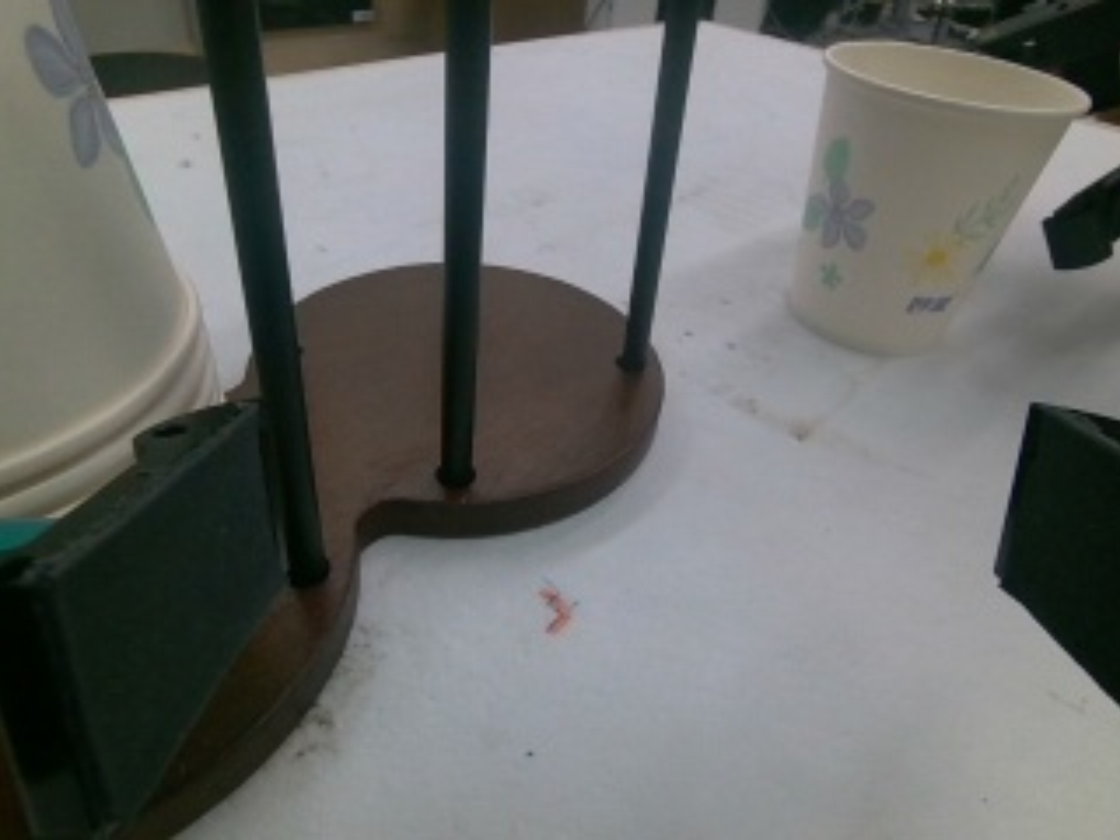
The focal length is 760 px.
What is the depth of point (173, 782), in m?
0.112
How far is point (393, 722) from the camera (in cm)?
13.1
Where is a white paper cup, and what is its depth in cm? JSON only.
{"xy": [943, 120], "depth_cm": 19.6}
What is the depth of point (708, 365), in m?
0.232
